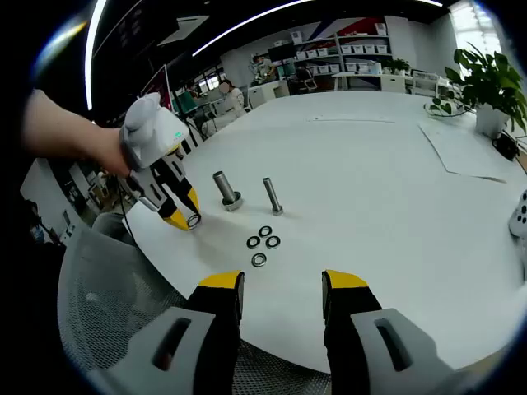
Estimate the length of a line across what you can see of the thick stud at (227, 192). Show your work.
Actual size ≈ 6.8 cm
Edges: (217, 171), (236, 208)
Apparent size = sqrt((236 - 217)^2 + (208 - 171)^2) = 42 px
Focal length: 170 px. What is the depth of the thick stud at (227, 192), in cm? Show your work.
Depth = focal length * actual size / apparent size = 170 * 6.8 / 42 = 27.5 cm
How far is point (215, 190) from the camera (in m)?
0.356
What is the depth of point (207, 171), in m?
0.448
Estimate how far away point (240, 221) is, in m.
0.263
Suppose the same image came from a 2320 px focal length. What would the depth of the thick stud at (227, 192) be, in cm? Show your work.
Depth = focal length * actual size / apparent size = 2320 * 6.8 / 42 = 375.6 cm
